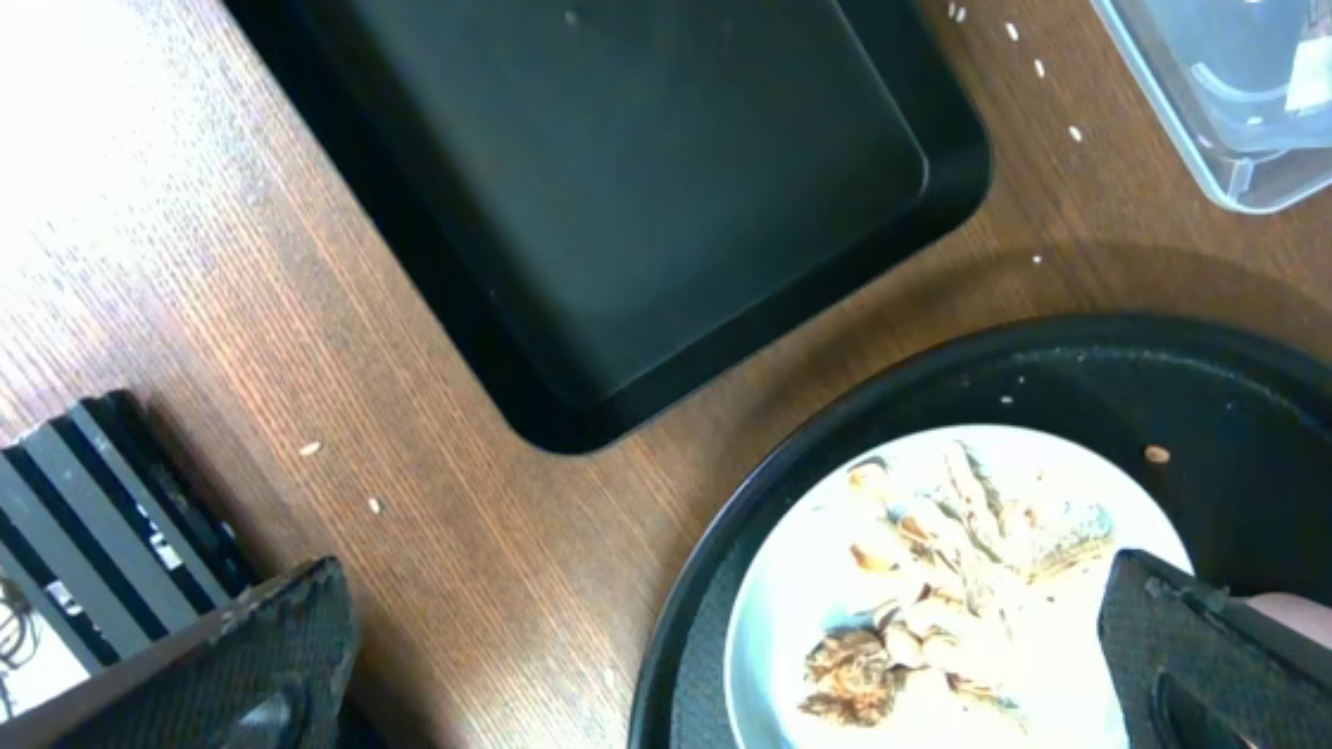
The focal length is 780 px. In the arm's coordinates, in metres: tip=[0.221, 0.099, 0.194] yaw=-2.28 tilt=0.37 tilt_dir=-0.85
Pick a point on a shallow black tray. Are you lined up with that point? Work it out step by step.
Shallow black tray: at (1316, 507)
Going straight down, the gripper lands at: (702, 372)
Gap right in the image ≈ 0.254 m
Gap up in the image ≈ -0.058 m
Image right, in the arm's axes = (cos(yaw), sin(yaw)) = (cos(-2.28), sin(-2.28)) = (-0.651, -0.759)
Image up, in the arm's axes = (-sin(yaw), cos(yaw)) = (0.759, -0.651)
Move = gap right * image right + gap up * image up = 0.254 * (-0.651, -0.759) + (-0.058) * (0.759, -0.651) = (-0.209, -0.155) m
Target = tip + move = (0.221, 0.099) + (-0.209, -0.155) = (0.012, -0.056) m
Distance to move = sqrt((-0.209)^2 + (-0.155)^2) = 0.260 m
Lined up (within 0.02 m)? 0.260 >= 0.02, so no
